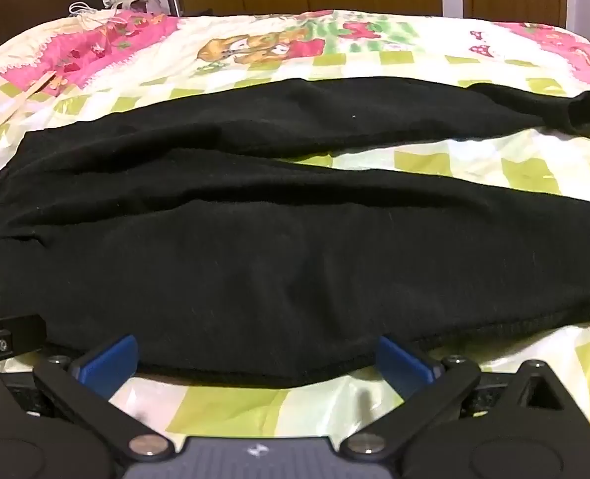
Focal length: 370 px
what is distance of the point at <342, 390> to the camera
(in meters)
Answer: 0.167 meters.
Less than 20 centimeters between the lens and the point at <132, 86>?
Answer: no
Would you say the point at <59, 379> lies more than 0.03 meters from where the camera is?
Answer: yes
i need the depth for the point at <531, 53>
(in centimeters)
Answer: I'd say 59.6 centimeters.
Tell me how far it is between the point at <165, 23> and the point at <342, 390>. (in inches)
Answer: Close to 51.1 inches.
